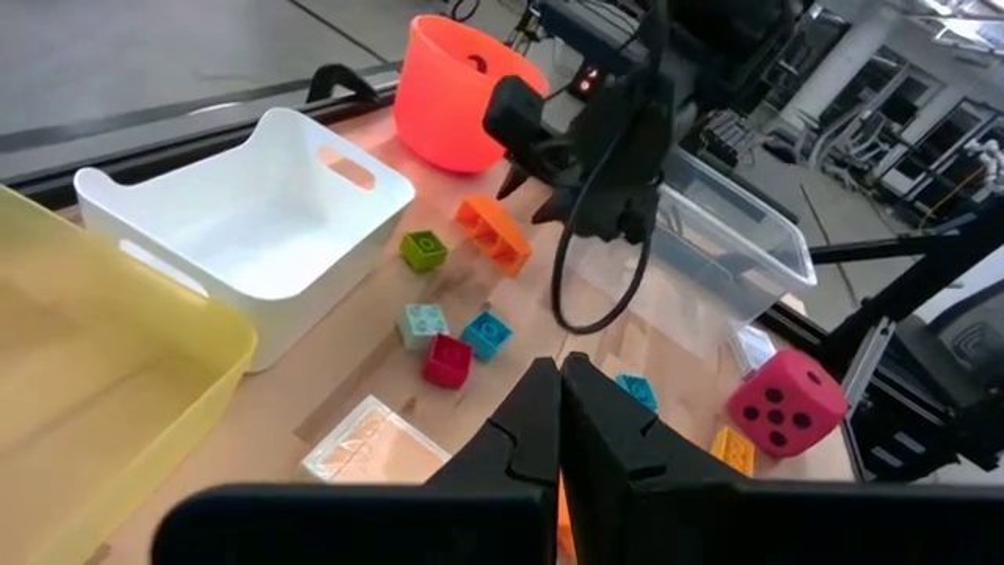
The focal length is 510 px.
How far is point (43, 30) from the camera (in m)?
1.945
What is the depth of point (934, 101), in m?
4.367
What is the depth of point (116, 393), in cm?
28.0
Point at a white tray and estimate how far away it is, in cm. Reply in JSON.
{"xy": [267, 233], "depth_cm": 42.0}
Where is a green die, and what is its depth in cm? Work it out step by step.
Position in the image: (424, 250)
Edges: (409, 234), (435, 266)
Apparent size = √((435 − 409)² + (266 − 234)²) = 41 px
True size ≈ 4.1 cm
Depth = focal length × true size ÷ apparent size = 510 × 4.1 ÷ 41 = 51.0 cm
